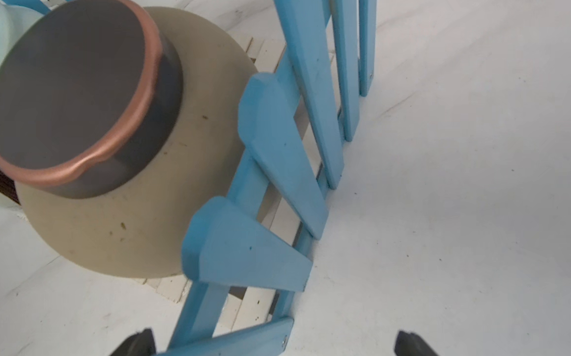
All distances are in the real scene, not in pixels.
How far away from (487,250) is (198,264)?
0.672 ft

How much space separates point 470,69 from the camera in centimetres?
25.6

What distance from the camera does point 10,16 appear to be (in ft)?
0.578

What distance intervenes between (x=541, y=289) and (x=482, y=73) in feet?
0.475

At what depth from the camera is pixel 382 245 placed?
231 millimetres

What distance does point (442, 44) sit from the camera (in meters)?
0.266

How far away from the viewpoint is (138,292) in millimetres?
257

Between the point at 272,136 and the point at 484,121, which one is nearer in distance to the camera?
the point at 272,136

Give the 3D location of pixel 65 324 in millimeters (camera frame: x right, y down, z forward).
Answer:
(-176, 110, 262)

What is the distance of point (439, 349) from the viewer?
0.209m

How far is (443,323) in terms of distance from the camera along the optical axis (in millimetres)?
212

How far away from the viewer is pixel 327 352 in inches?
8.66

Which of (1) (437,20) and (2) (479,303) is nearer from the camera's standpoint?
(2) (479,303)

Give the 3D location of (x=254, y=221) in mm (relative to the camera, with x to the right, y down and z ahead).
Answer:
(-11, 14, 111)

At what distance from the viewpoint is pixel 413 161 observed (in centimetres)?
24.4

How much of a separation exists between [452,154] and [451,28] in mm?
103

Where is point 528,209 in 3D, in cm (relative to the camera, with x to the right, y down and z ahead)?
(15.7, 1.9, 22.1)

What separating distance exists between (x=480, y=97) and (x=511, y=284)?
0.123 meters

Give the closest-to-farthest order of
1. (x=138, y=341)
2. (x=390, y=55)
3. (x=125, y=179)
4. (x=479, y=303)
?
(x=138, y=341) < (x=125, y=179) < (x=479, y=303) < (x=390, y=55)

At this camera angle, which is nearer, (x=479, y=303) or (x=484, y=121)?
(x=479, y=303)

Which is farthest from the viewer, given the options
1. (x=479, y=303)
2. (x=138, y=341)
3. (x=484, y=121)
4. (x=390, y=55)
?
(x=390, y=55)

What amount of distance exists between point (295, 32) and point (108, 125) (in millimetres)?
72

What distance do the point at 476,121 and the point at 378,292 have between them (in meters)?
0.135
